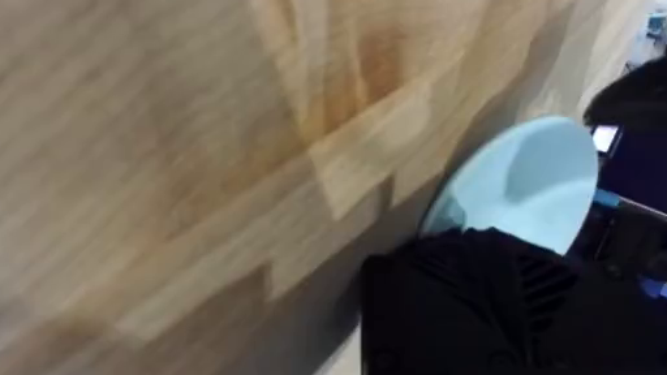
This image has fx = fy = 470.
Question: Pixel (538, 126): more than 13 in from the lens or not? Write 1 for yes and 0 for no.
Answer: 0

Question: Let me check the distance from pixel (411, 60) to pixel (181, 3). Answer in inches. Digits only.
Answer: 3

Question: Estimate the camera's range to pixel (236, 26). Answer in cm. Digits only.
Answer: 7

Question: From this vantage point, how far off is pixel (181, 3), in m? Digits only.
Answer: 0.06

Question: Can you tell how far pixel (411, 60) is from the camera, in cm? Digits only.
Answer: 12

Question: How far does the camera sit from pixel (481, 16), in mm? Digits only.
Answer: 153

